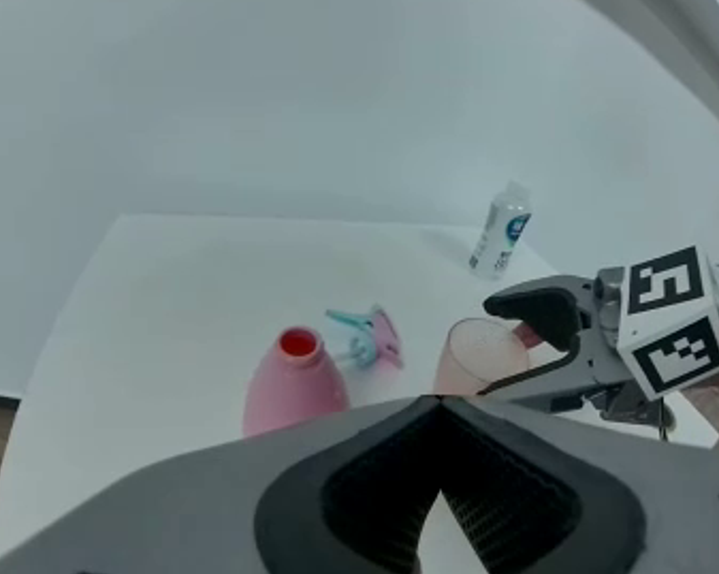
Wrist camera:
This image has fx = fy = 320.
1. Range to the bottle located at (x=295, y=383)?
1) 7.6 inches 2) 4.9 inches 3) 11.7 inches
1)
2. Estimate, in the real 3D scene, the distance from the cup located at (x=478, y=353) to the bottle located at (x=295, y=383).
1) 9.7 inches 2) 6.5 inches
2)
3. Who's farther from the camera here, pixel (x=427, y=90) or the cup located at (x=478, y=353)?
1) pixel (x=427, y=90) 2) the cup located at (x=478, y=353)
1)
